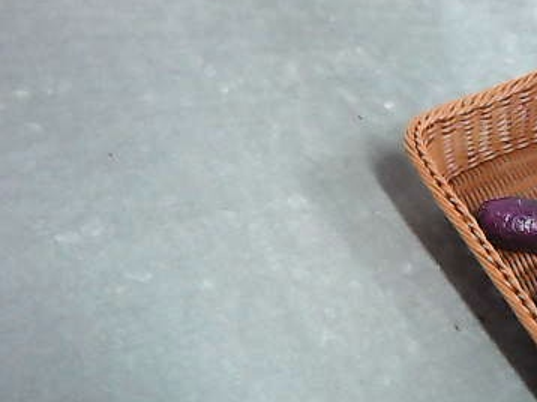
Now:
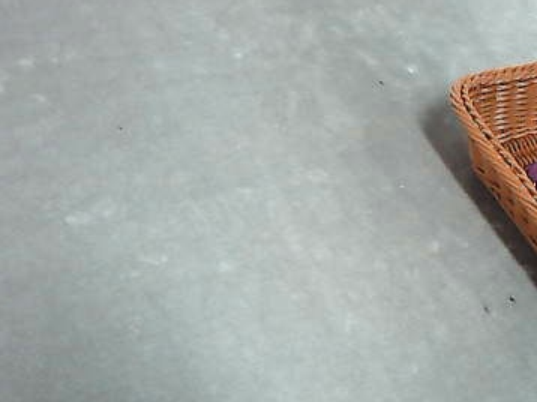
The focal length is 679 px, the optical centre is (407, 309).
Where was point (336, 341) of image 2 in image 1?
[312, 354]
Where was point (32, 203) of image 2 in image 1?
[24, 222]
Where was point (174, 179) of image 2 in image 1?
[161, 202]
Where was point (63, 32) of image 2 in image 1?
[58, 66]
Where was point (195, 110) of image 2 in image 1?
[182, 139]
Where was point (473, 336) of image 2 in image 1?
[443, 352]
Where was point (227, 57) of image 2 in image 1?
[213, 92]
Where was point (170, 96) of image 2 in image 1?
[158, 126]
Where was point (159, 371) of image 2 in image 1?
[141, 380]
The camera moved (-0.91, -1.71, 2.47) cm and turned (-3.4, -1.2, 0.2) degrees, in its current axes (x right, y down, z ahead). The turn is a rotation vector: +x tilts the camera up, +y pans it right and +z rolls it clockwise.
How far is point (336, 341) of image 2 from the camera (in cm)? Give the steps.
Same point in image 1: (312, 354)
Lens distortion: small
Corrected for the turn = (312, 354) rotated by (3.4, 1.2, -0.2) degrees = (327, 314)
Disparity in y = 314 - 341 = -27 px
Pixels from centre = 314 - 309 = 5 px
Depth = (focal length × move down - pixels from centre × move ahead) / disparity = (679 × (-1.71) - 5 × 2.47) / (-27) = (-1161.09 - 12.35) / (-27) = -1173.44 / (-27) = 43.5 cm
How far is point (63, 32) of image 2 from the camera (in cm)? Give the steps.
Same point in image 1: (58, 66)
Lens distortion: small
Corrected for the turn = (58, 66) rotated by (3.4, 1.2, -0.2) degrees = (67, 24)
Disparity in y = 24 - 32 = -8 px, too small to triangulate
Depth by eye ≈ 53.3 cm
